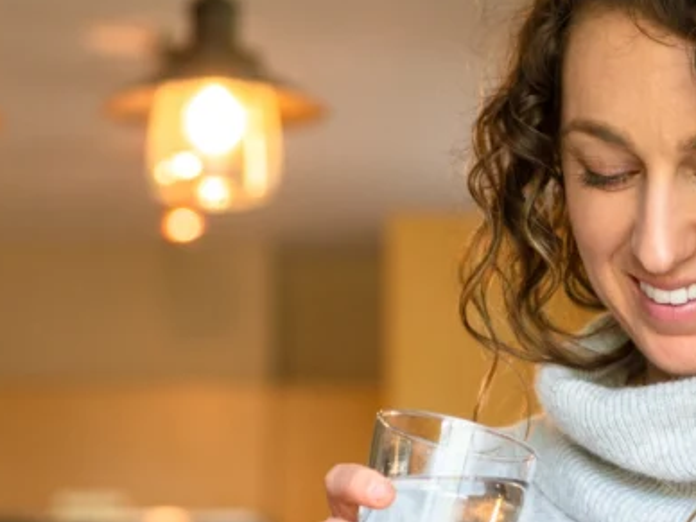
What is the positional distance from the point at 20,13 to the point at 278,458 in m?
2.18

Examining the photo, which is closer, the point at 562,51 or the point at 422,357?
the point at 562,51

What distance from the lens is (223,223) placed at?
6267 mm

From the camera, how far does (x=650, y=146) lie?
1.18m

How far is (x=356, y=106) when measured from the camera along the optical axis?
5.07 meters

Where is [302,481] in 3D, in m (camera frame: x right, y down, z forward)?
(-0.13, 0.64, 6.25)

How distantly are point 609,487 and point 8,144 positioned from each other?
4.35 metres

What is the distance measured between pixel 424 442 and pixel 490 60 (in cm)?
50

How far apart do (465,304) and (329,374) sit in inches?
207

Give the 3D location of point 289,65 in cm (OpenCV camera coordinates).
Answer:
(-13, -43, 480)

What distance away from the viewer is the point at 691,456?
1.21 m

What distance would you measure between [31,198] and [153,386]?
688 mm

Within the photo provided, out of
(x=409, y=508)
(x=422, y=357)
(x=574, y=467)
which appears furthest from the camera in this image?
(x=422, y=357)

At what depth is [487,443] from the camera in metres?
1.07

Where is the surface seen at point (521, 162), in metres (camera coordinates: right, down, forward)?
(0.11, -0.06, 1.37)

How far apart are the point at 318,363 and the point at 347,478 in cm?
555

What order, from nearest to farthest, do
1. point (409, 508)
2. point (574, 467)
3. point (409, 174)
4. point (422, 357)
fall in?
1. point (409, 508)
2. point (574, 467)
3. point (422, 357)
4. point (409, 174)

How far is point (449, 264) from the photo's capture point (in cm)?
463

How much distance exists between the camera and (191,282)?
21.3 feet

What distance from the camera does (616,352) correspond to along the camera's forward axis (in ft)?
4.37

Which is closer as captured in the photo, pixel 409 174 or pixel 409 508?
pixel 409 508

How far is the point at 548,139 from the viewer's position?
1.36 meters

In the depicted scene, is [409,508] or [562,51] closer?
[409,508]
